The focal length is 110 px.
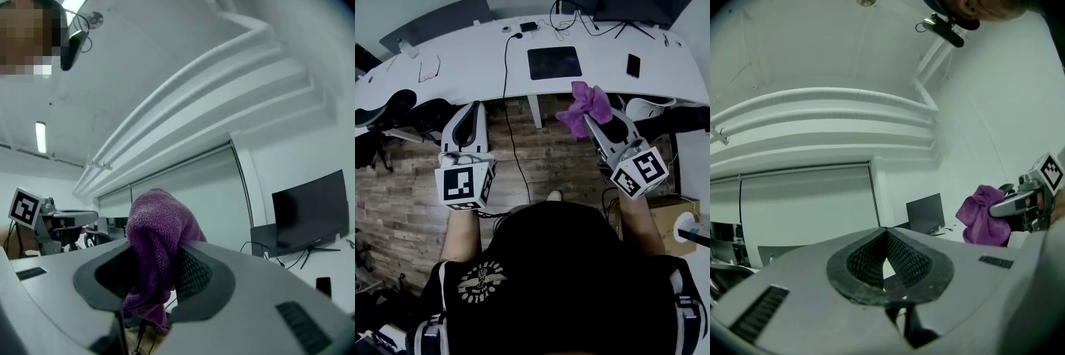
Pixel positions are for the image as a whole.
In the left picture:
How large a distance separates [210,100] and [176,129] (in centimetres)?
43.9

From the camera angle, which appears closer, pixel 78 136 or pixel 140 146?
pixel 140 146

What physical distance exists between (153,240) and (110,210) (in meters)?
2.803

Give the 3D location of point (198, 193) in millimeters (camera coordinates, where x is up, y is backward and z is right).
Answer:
(-175, -1275, 237)

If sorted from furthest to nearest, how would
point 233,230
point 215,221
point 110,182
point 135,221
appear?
point 110,182, point 215,221, point 233,230, point 135,221

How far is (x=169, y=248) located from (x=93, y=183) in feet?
9.820

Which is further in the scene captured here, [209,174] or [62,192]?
[62,192]

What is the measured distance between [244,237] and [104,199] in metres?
3.052

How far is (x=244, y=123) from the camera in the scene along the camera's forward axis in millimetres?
915

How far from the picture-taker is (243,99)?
87.2 centimetres

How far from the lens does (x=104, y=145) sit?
111.9cm

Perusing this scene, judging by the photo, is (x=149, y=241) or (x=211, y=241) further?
(x=211, y=241)

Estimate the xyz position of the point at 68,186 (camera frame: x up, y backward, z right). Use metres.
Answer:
(-0.277, -2.529, -3.392)

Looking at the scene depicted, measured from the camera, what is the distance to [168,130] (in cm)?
121.9

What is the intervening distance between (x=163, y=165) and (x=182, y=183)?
0.341 metres

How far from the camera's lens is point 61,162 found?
98.67 inches

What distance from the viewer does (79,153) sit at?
2.685m

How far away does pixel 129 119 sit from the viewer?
0.867 metres

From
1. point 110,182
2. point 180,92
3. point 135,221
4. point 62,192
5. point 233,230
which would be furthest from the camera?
point 62,192

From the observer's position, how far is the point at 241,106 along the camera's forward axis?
91.9 cm

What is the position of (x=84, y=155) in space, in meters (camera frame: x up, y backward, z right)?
(0.751, -2.804, -2.942)

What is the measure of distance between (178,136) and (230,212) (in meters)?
0.969

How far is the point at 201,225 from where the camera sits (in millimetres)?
1199
